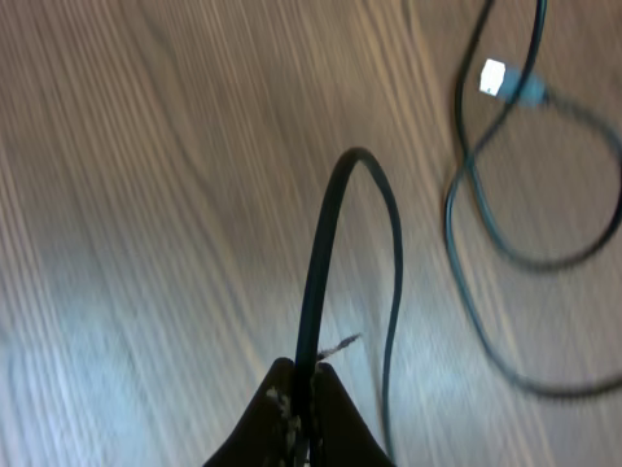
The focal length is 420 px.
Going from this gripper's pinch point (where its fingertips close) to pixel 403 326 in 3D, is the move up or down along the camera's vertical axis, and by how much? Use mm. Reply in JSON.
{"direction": "down", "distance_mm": 27}

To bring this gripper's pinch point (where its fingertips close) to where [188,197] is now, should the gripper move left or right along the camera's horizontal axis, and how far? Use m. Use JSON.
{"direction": "left", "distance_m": 0.079}

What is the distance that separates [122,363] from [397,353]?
0.591ft

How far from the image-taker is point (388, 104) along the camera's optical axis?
0.921 feet

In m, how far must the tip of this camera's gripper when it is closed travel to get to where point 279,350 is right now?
0.187

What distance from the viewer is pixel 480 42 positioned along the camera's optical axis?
28.2cm

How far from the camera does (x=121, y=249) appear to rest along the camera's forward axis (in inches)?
10.81

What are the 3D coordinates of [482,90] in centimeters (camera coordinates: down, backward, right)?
(-9.6, -28.2, 11.6)

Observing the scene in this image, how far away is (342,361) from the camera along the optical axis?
0.908 ft

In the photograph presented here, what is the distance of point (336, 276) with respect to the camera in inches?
10.92

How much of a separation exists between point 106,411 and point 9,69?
234 millimetres

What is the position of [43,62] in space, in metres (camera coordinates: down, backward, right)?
(-0.112, -0.275, -0.176)

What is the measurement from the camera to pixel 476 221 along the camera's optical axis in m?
0.281

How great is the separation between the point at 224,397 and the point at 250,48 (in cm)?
23.1

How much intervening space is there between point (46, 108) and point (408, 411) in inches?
12.28

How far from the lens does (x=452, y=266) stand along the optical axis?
0.280 m

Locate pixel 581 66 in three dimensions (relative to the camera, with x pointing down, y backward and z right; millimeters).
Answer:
(-114, -285, 184)

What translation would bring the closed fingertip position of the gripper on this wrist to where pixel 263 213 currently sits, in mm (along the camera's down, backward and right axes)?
(-47, -183, -30)

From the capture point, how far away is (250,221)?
0.910 ft

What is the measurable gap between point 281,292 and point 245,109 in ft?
0.403

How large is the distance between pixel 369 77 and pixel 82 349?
0.856 feet

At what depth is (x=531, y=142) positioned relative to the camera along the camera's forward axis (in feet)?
0.928
